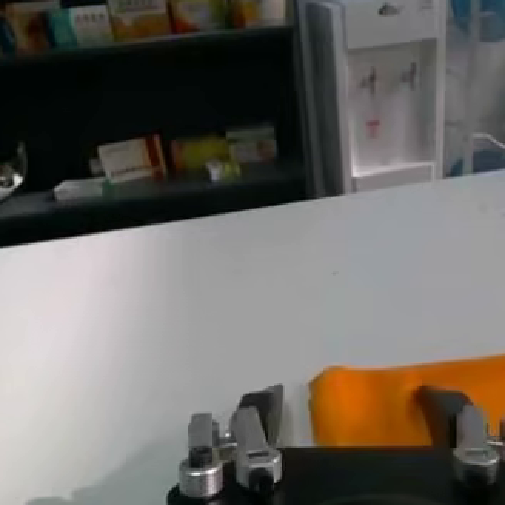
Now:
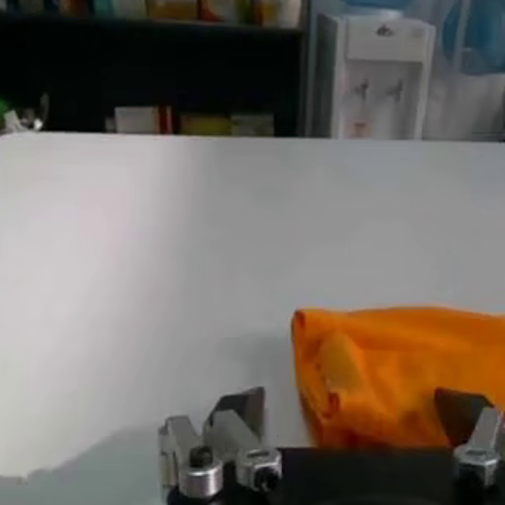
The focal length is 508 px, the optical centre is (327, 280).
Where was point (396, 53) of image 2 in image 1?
[404, 32]
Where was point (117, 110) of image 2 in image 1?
[100, 149]
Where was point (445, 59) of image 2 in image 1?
[460, 28]
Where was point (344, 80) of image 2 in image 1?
[347, 77]
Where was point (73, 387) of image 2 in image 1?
out of view
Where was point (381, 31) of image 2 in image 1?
[383, 10]
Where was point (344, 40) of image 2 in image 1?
[341, 29]
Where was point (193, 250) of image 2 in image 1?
out of view
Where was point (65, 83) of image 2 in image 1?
[40, 129]
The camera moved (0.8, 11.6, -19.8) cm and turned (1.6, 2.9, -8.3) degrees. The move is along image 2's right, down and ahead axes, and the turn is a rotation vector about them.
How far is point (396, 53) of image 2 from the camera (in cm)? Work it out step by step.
In image 1: (404, 32)
Lens distortion: small
With the camera's turn undone = (404, 32) rotated by (-1.6, -2.9, 8.3) degrees = (410, 63)
Shift in x = 410 - 396 = 14 px
Pixels from centre = 410 - 327 = 83 px
Depth = (focal length × move right - pixels from centre × move ahead) / shift = (508 × 0.8 - 83 × (-19.8)) / 14 = (406.4 - (-1643.4)) / 14 = 2049.8 / 14 = 146.4 cm
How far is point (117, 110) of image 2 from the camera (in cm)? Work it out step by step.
In image 1: (100, 149)
Lens distortion: small
With the camera's turn undone = (100, 149) rotated by (-1.6, -2.9, 8.3) degrees = (91, 127)
Shift in x = 91 - 117 = -26 px
Pixels from centre = 91 - 327 = -236 px
Depth = (focal length × move right - pixels from centre × move ahead) / shift = (508 × 0.8 - (-236) × (-19.8)) / (-26) = (406.4 - 4672.8) / (-26) = -4266.4 / (-26) = 164.1 cm
